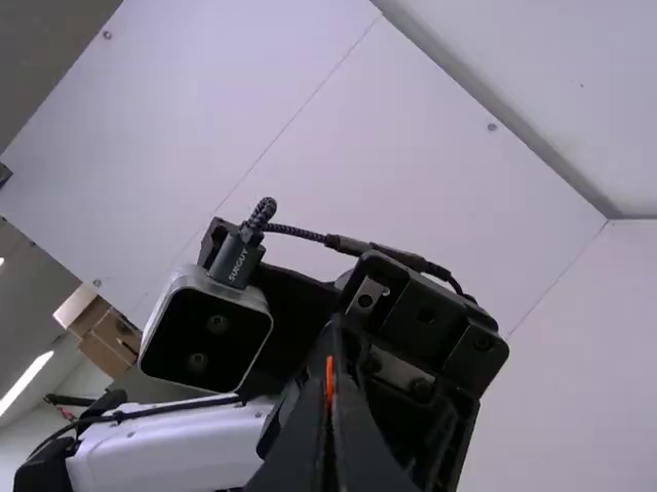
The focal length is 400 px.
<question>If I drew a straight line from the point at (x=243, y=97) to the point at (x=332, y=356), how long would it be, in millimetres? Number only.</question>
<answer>715</answer>
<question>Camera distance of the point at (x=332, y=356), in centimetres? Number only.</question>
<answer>14.1</answer>
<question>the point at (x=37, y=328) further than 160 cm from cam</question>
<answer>yes</answer>
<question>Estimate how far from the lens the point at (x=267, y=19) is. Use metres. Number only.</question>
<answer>0.747</answer>
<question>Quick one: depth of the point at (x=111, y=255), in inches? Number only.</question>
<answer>30.5</answer>
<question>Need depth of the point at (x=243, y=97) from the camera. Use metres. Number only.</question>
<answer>0.757</answer>
